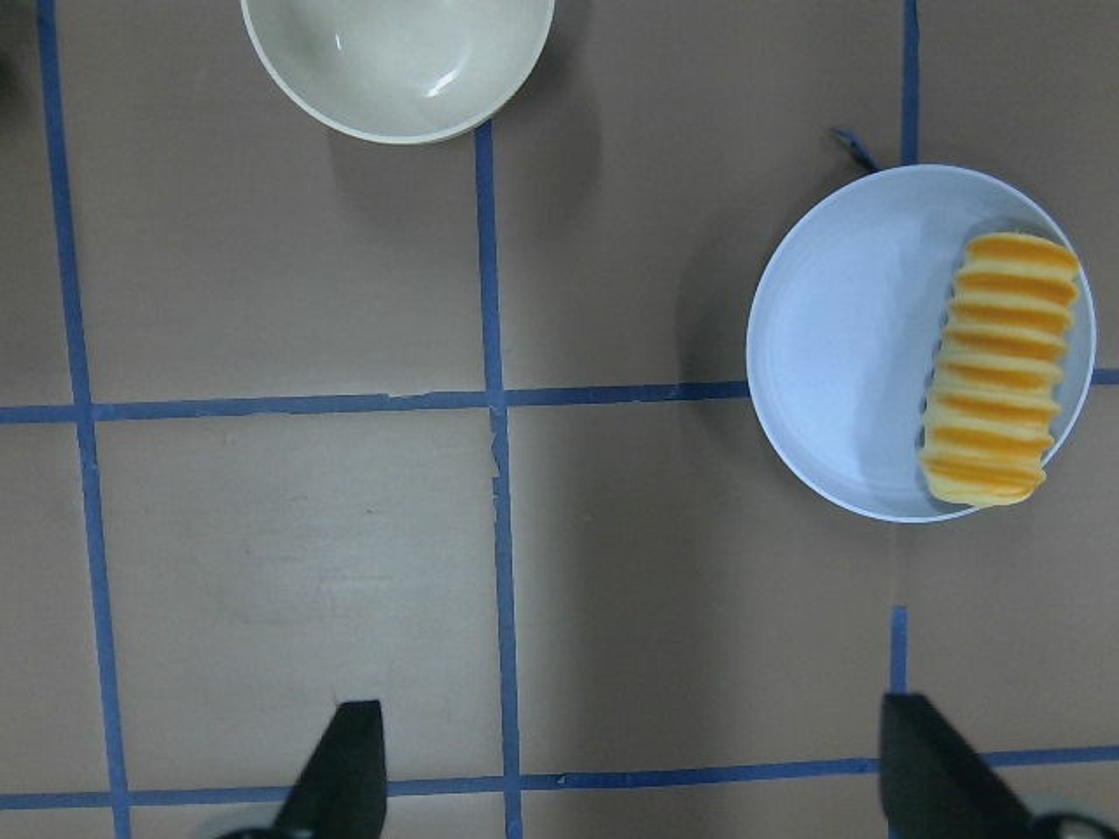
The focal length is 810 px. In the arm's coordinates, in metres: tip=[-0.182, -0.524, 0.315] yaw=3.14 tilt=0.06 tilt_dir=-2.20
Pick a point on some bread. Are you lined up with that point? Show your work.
Bread: at (992, 409)
Spot straight below the gripper: (571, 483)
Error right in the image ≈ 0.225 m
Error up in the image ≈ 0.041 m
Image right, in the arm's axes = (cos(yaw), sin(yaw)) = (cos(3.14), sin(3.14)) = (-1.000, 0.002)
Image up, in the arm's axes = (-sin(yaw), cos(yaw)) = (-0.002, -1.000)
Move = error right × image right + error up × image up = 0.225 × (-1.000, 0.002) + 0.041 × (-0.002, -1.000) = (-0.225, -0.041) m
Target = tip + move = (-0.182, -0.524) + (-0.225, -0.041) = (-0.407, -0.565) m
Length of the move = √((-0.225)² + (-0.041)²) = 0.229 m
Lined up (within 0.02 m)? 0.229 ≥ 0.02, so no
